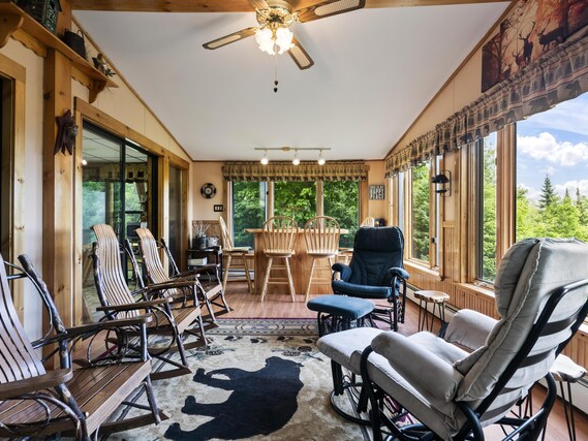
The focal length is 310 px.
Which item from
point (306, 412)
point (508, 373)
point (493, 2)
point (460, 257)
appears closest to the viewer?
point (508, 373)

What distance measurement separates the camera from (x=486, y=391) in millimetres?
1084

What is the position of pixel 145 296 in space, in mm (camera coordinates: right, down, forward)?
(-1285, 658, 2623)

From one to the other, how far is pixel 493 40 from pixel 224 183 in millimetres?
4654

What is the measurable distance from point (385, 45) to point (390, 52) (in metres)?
0.11

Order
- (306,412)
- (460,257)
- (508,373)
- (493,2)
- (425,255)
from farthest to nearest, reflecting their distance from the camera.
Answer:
(425,255), (460,257), (493,2), (306,412), (508,373)

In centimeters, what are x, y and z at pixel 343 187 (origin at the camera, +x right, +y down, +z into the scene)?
(98, -66, 620)

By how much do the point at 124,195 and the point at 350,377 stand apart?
294cm

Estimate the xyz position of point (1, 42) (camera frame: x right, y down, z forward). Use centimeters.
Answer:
(-185, -112, 190)

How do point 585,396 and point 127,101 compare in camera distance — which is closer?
point 585,396

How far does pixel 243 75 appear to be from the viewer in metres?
3.55

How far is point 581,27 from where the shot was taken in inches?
72.6

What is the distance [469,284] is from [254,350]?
7.18ft

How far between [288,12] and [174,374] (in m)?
2.56

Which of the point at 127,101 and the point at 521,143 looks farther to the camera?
the point at 127,101

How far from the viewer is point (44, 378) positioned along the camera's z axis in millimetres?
1029

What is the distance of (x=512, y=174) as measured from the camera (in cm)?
263

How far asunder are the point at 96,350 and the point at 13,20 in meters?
2.51

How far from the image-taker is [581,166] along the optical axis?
2054 millimetres

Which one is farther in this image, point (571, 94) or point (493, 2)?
point (493, 2)

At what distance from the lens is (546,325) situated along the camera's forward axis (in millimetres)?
1060

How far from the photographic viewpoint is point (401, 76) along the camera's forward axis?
3.55 metres

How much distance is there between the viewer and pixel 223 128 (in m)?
4.79
